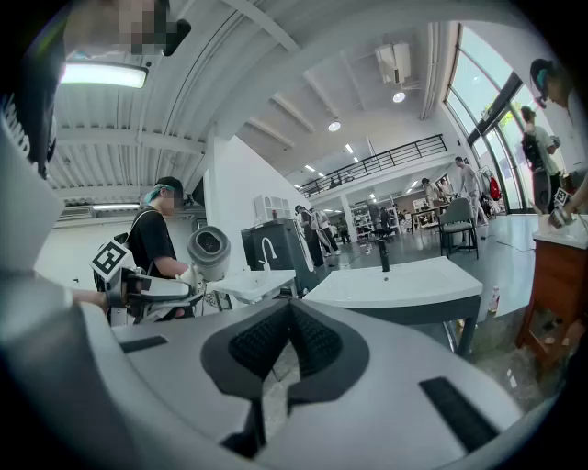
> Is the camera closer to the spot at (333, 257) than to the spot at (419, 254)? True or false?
False.
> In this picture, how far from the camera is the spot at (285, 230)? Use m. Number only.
1.60
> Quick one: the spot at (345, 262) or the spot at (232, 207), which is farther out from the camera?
spot at (345, 262)
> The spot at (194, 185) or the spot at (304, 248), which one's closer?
spot at (304, 248)
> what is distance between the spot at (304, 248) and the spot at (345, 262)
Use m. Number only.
1.34
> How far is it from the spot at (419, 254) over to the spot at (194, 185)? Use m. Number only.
4.53
